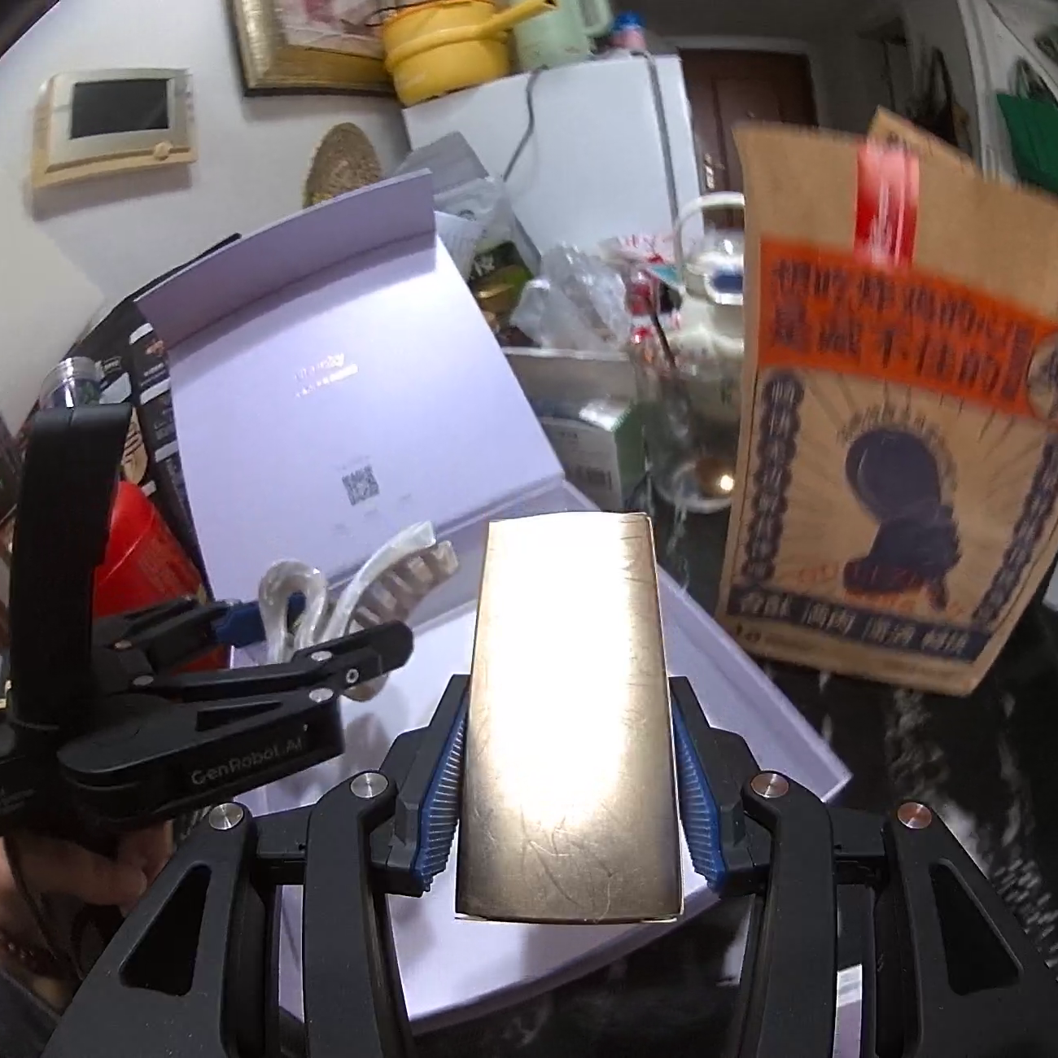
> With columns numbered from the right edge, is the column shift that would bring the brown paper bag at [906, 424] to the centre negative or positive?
positive
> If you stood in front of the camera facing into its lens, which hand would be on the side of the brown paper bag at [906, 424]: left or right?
left
